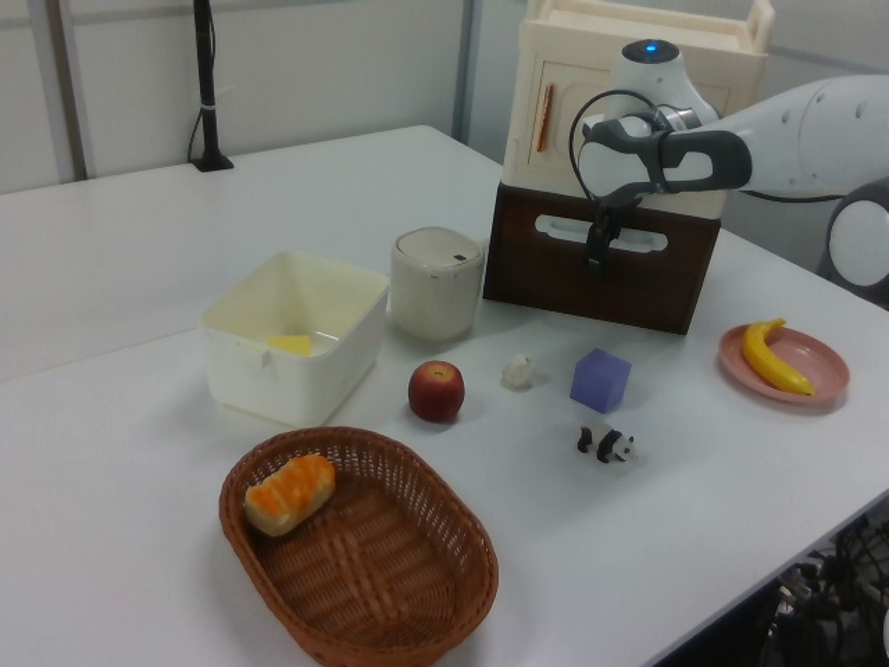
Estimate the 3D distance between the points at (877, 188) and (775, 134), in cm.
15.7
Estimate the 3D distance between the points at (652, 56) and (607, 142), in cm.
13.3
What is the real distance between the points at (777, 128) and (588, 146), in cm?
24.3
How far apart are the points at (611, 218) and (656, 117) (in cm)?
22.4
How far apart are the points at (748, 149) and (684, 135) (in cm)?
7.9
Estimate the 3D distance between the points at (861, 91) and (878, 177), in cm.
7.7
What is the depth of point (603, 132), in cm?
97.8
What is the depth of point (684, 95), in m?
1.001
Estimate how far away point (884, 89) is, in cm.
71.8
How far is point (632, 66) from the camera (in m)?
1.010
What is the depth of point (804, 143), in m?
0.775
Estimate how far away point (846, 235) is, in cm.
67.5
